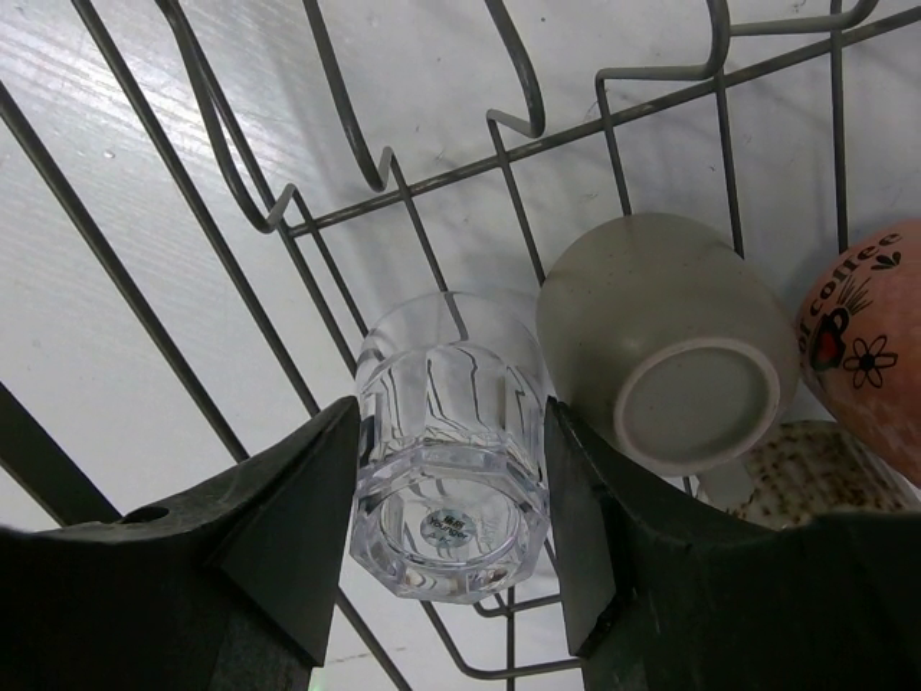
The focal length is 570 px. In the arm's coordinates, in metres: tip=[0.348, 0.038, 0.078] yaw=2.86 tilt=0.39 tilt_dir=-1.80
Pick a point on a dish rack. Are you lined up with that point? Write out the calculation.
Dish rack: at (266, 208)
Going straight down, the gripper lands at: (451, 412)
Error right in the image ~ -0.066 m
Error up in the image ~ 0.038 m
Image right, in the arm's axes = (cos(yaw), sin(yaw)) = (cos(2.86), sin(2.86)) = (-0.961, 0.278)
Image up, in the arm's axes = (-sin(yaw), cos(yaw)) = (-0.278, -0.961)
Move = error right * image right + error up * image up = -0.066 * (-0.961, 0.278) + 0.038 * (-0.278, -0.961) = (0.053, -0.055) m
Goal = tip + move = (0.348, 0.038) + (0.053, -0.055) = (0.401, -0.017) m
Distance to move = sqrt(0.053**2 + (-0.055)**2) = 0.076 m
Lined up (within 0.02 m)? 0.076 >= 0.02, so no
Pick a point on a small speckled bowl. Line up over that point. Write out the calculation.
Small speckled bowl: at (808, 471)
Going straight down, the gripper lands at: (451, 412)
Error right in the image ~ 0.112 m
Error up in the image ~ -0.036 m
Image right, in the arm's axes = (cos(yaw), sin(yaw)) = (cos(2.86), sin(2.86)) = (-0.961, 0.278)
Image up, in the arm's axes = (-sin(yaw), cos(yaw)) = (-0.278, -0.961)
Move = error right * image right + error up * image up = 0.112 * (-0.961, 0.278) + (-0.036) * (-0.278, -0.961) = (-0.098, 0.066) m
Goal = tip + move = (0.348, 0.038) + (-0.098, 0.066) = (0.250, 0.104) m
Distance to move = sqrt((-0.098)**2 + 0.066**2) = 0.118 m
Lined up before the move (within 0.02 m)? 0.118 >= 0.02, so no
